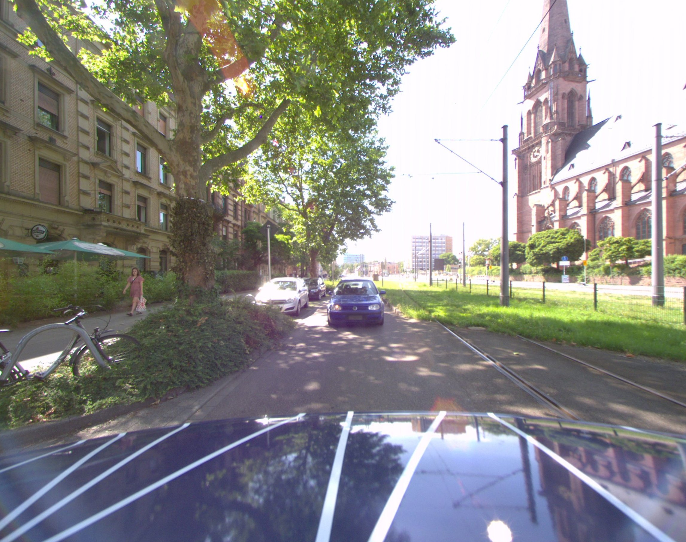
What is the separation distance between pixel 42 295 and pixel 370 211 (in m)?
19.4

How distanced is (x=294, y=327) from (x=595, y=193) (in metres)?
60.7

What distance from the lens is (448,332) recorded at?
7.55 metres

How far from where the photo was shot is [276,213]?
56.5 m

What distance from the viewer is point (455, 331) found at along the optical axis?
25.3ft

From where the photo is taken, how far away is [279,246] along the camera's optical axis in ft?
92.8

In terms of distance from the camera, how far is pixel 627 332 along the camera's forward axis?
21.9 feet

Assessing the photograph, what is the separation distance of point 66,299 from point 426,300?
1514cm

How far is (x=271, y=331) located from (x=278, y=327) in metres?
0.53

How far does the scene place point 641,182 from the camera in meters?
41.9

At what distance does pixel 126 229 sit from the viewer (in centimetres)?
1776

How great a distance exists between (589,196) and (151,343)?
6299cm

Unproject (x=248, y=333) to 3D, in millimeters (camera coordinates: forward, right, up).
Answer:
(5562, -1906, -1281)

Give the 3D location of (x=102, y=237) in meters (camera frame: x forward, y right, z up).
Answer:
(16.09, -13.76, 1.89)

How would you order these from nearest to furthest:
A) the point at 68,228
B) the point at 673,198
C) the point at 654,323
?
the point at 654,323 → the point at 68,228 → the point at 673,198

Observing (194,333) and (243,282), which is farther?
(243,282)

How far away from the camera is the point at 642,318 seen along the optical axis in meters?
8.91

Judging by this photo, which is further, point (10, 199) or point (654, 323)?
point (10, 199)

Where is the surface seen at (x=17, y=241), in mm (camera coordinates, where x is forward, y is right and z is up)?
(12962, -14881, 1355)

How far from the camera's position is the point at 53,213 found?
14.5 meters

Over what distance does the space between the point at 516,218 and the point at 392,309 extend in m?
70.3

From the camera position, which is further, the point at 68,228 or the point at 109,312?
the point at 68,228

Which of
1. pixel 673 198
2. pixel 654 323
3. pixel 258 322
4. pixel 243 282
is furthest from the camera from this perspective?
pixel 673 198
